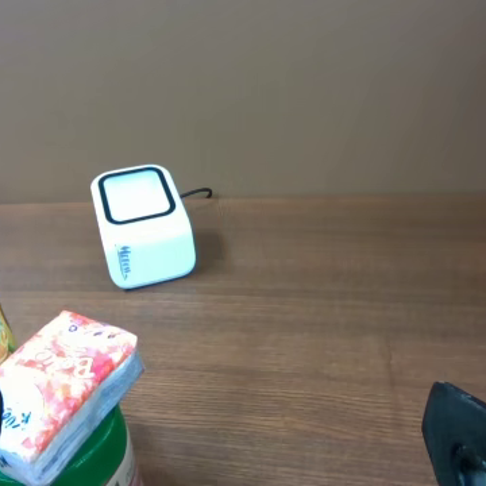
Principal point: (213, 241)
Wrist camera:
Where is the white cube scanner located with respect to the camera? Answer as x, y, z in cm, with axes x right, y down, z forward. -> [-6.8, -1.8, 43.2]
